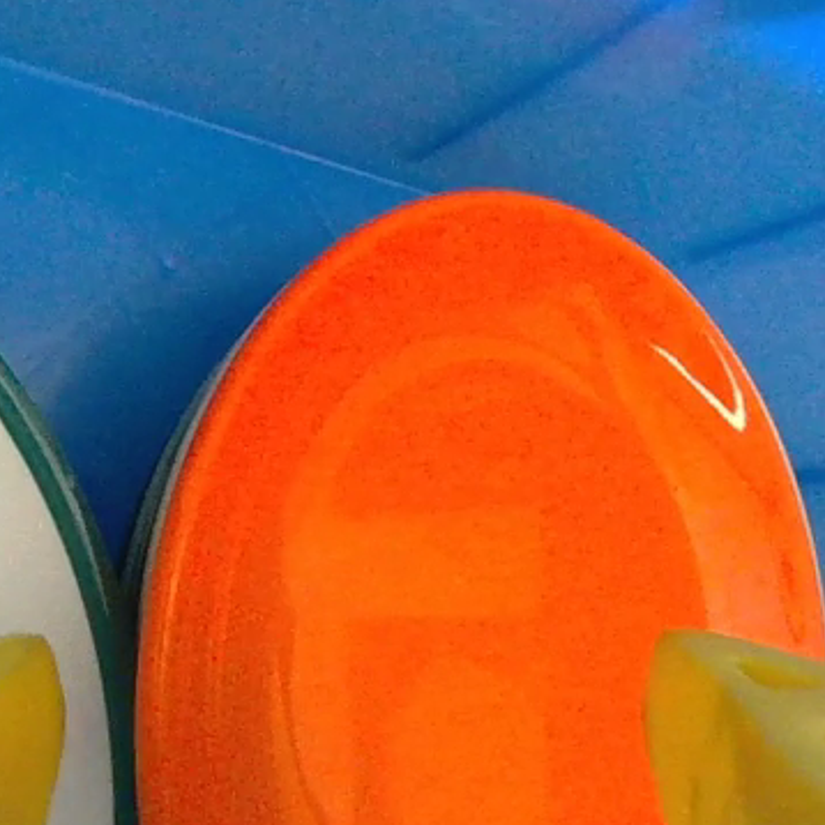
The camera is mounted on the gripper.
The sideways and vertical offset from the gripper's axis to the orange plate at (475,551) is 2.2 cm right and 2.8 cm down.
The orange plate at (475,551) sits 6.6 cm from the gripper's fingertips.
